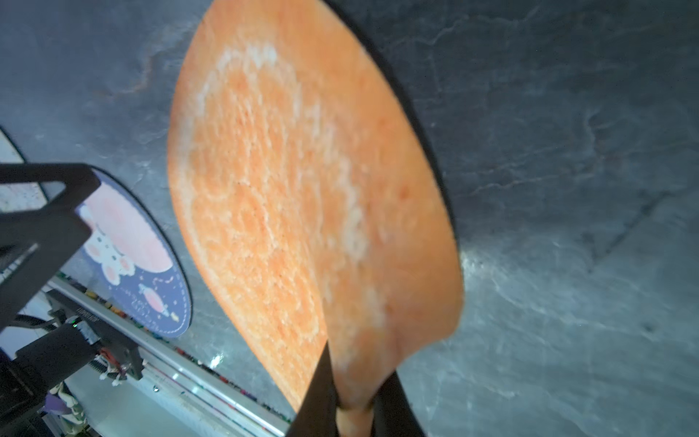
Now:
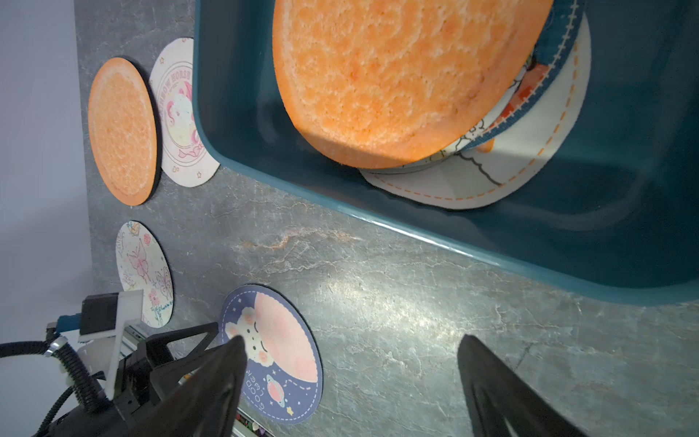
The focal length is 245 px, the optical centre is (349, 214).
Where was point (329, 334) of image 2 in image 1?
hidden
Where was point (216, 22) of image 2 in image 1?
out of view
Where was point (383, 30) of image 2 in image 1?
out of view
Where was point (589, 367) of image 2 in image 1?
out of view
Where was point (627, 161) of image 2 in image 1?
out of view
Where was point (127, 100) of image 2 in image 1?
out of view
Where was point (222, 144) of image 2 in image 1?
out of view
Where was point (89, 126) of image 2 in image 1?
out of view
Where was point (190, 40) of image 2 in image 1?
out of view
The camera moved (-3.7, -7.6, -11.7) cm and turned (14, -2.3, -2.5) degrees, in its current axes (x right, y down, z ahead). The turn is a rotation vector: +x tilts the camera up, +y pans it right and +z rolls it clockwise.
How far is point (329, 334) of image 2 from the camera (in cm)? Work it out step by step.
In image 1: hidden, so can't triangulate
Depth by eye ~ 27.3 cm
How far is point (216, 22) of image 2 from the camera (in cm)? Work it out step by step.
In image 1: out of view, so can't triangulate
Depth by eye ~ 20.8 cm
